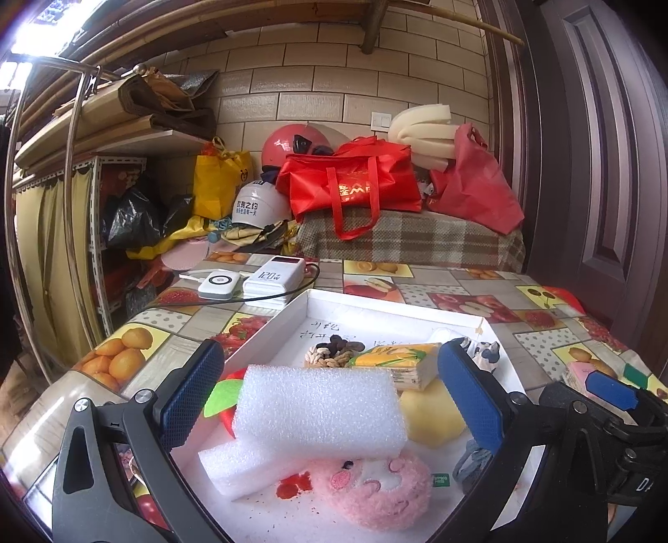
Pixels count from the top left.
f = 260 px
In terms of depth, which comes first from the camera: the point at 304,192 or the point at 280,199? point at 304,192
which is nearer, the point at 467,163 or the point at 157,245 point at 467,163
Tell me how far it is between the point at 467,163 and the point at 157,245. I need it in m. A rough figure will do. 1.06
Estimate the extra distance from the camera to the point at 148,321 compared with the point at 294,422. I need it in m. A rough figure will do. 0.17
